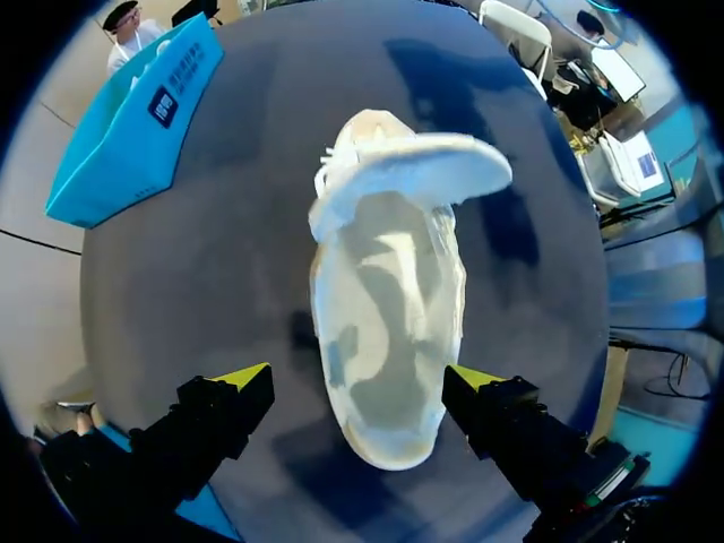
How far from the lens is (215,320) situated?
0.222 meters

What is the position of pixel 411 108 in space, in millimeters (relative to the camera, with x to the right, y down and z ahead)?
(67, -219, 248)

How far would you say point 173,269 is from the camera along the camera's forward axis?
228 millimetres

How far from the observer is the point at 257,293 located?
225mm

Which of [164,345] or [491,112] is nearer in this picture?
[164,345]

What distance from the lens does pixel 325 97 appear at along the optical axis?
250 mm

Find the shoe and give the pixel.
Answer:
[390, 328]

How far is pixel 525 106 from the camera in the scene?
0.836 ft

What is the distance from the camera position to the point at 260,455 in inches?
8.07

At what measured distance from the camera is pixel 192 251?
0.230 meters

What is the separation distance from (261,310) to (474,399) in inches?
8.13

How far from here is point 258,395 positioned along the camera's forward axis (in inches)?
3.44

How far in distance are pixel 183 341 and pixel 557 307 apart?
17.89 inches

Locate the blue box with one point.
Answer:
(125, 125)

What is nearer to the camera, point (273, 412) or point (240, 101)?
point (273, 412)

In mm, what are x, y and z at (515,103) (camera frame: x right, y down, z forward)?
(260, -290, 255)

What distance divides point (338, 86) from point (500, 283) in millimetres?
326

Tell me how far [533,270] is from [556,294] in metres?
0.050
